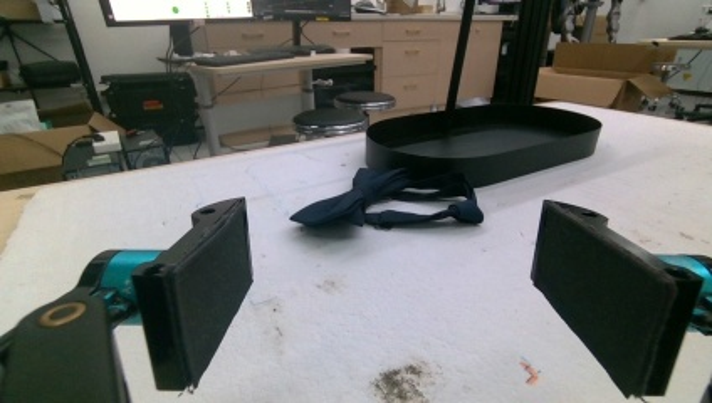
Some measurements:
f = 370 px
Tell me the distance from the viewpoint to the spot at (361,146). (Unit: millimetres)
444 millimetres
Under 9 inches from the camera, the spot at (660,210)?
nope
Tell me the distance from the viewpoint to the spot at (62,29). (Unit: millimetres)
2344 millimetres
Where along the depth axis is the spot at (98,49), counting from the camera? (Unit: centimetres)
249.7 centimetres
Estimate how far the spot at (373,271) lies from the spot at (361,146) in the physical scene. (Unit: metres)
0.248 metres
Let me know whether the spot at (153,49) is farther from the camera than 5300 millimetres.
nope
